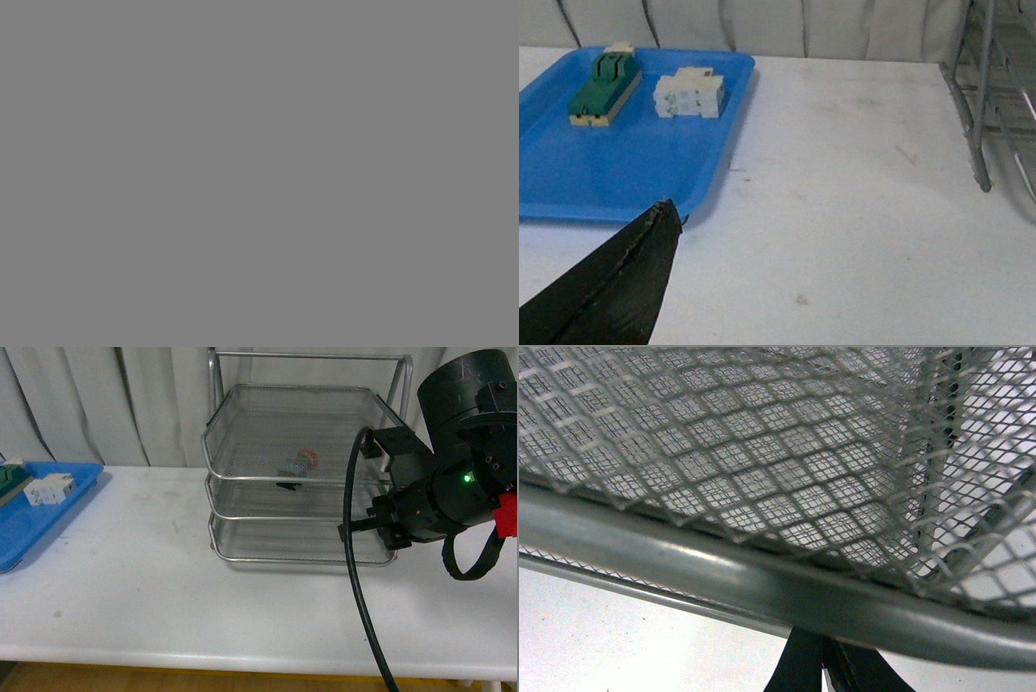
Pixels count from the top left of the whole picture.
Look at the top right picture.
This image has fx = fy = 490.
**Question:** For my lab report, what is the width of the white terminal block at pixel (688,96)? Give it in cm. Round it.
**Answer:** 8

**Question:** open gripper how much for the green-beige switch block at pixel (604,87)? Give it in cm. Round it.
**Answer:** 5

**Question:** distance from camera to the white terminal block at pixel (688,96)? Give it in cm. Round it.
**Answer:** 59

